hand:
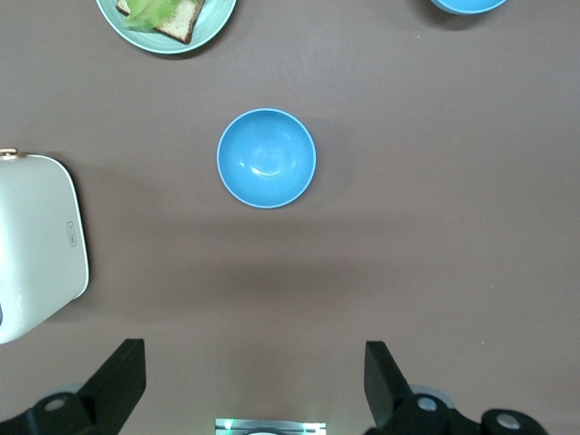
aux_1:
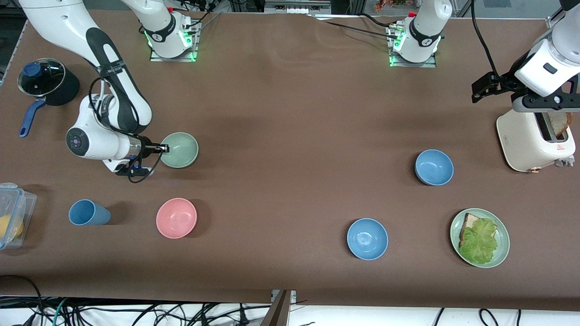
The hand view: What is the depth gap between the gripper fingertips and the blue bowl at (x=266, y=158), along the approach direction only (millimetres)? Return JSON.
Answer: {"answer_mm": 391}
